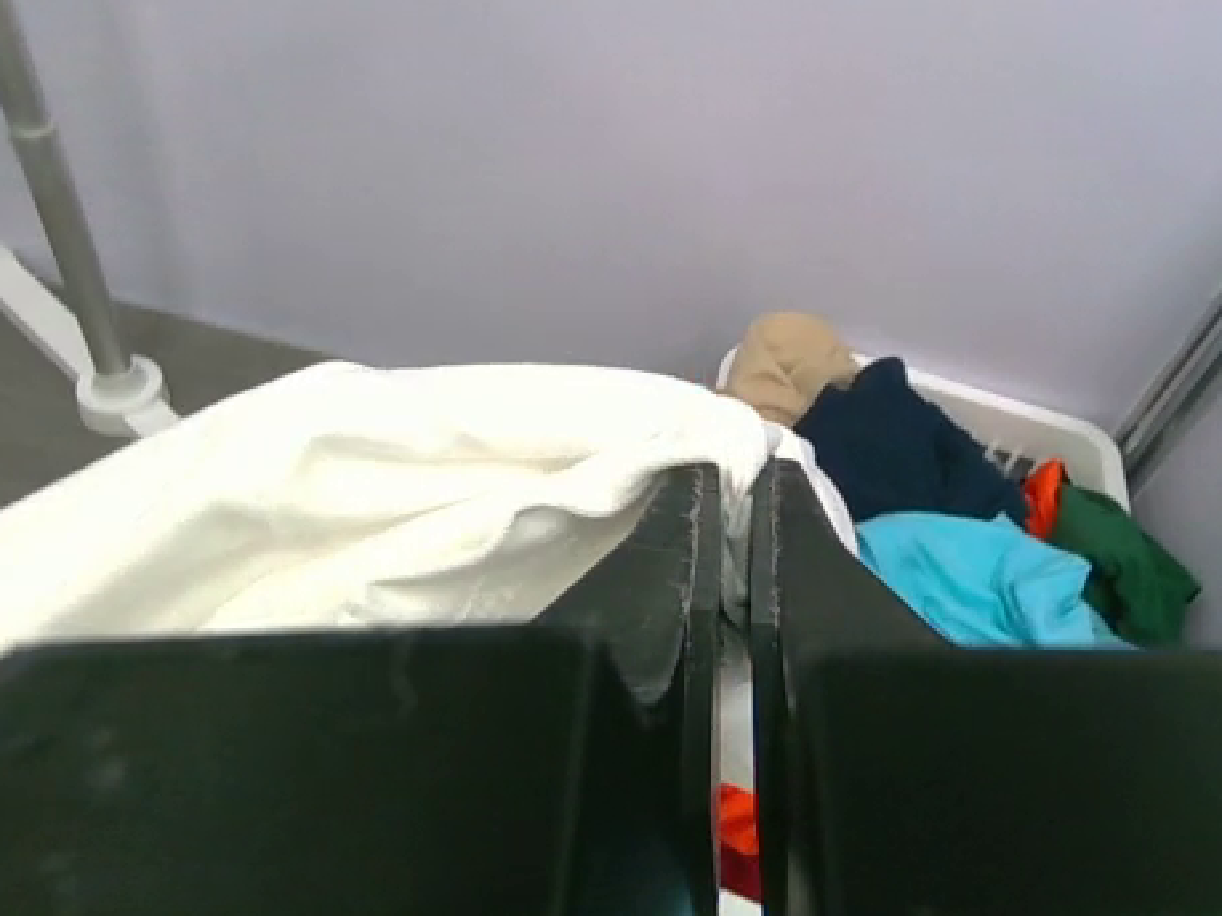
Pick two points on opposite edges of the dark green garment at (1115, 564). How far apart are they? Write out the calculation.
Actual size ≈ 10.5 cm
Opposite edges: (1061, 510), (1181, 630)
Apparent size = √((1181 − 1061)² + (630 − 510)²) = 170 px
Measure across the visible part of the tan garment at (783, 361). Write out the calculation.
Actual size ≈ 5.8 cm
Opposite edges: (747, 337), (822, 387)
Apparent size = √((822 − 747)² + (387 − 337)²) = 90 px
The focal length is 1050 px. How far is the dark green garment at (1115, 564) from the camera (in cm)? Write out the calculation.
Distance from the camera = focal length × actual size ÷ apparent size = 1050 × 10.5 ÷ 170 = 64.9 cm
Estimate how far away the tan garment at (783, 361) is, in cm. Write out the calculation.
Distance from the camera = focal length × actual size ÷ apparent size = 1050 × 5.8 ÷ 90 = 67.7 cm
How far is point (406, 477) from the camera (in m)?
0.16
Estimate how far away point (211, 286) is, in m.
0.82
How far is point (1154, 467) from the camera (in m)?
0.81
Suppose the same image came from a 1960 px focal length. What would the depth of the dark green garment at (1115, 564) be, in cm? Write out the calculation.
Distance from the camera = focal length × actual size ÷ apparent size = 1960 × 10.5 ÷ 170 = 121.1 cm
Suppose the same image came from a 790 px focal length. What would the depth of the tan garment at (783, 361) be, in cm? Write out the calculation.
Distance from the camera = focal length × actual size ÷ apparent size = 790 × 5.8 ÷ 90 = 50.9 cm
